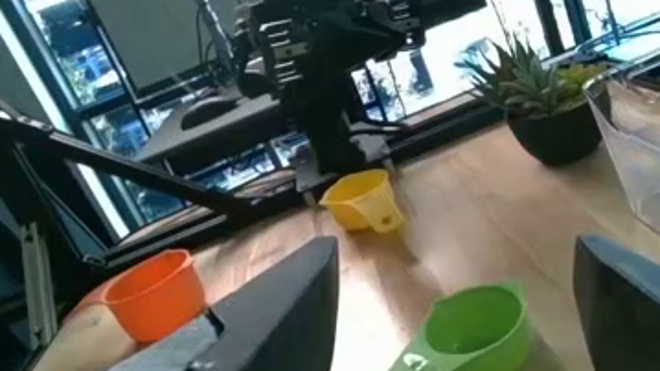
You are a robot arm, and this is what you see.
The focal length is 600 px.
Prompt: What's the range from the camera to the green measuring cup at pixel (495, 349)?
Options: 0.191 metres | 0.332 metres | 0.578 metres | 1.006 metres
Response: 0.332 metres

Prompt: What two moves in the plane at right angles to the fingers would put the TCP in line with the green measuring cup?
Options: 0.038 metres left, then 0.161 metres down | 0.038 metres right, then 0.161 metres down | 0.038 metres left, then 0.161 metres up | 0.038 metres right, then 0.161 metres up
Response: 0.038 metres right, then 0.161 metres down

